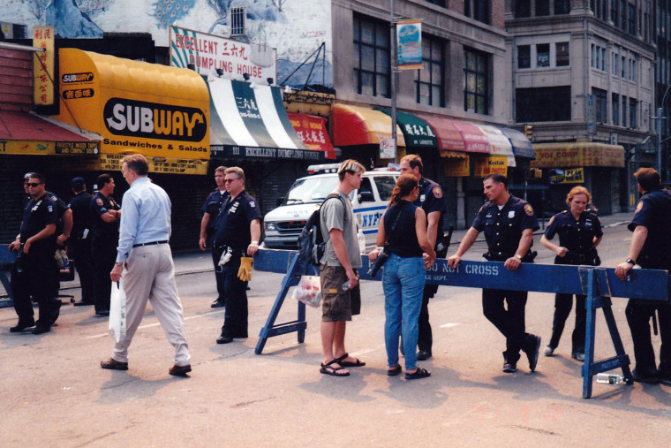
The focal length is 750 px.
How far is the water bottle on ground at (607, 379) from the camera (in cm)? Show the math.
Endpoints: (595, 377), (623, 380)
Actual size ≈ 24.4 cm
Size in the image = √((623 − 595)² + (380 − 377)²) = 28 px
Distance = focal length × actual size / size in the image = 750 × 24.4 / 28 = 653.6 cm
